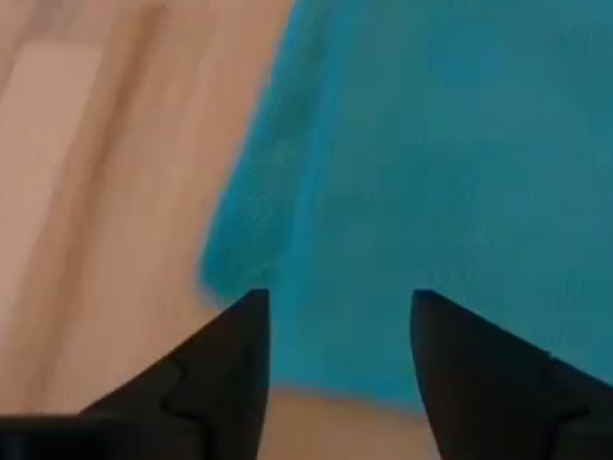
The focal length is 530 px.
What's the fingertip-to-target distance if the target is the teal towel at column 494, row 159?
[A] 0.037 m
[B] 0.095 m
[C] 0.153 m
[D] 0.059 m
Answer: [B] 0.095 m
